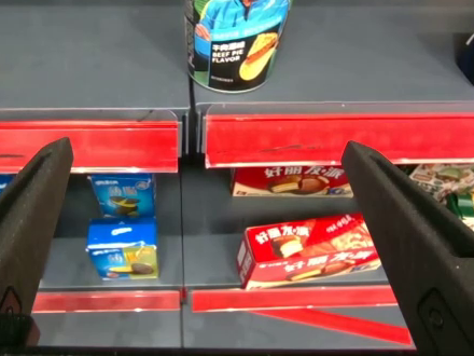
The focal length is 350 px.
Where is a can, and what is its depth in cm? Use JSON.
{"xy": [237, 3], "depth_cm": 20.2}
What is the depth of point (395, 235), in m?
0.093
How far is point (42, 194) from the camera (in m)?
0.097
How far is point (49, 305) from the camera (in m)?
0.539
